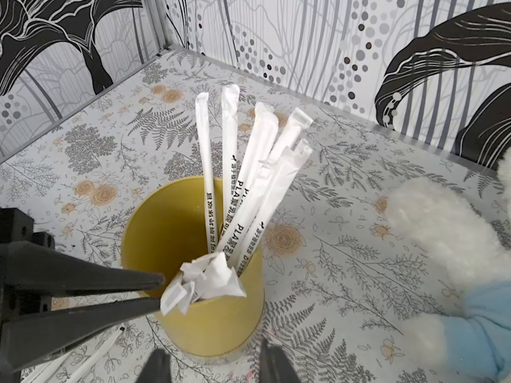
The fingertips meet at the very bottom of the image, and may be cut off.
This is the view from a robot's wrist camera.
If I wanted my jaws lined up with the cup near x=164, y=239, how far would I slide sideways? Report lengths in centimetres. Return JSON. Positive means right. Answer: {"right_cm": -5.2}
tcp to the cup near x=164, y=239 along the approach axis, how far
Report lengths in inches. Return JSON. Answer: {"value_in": 8.1}
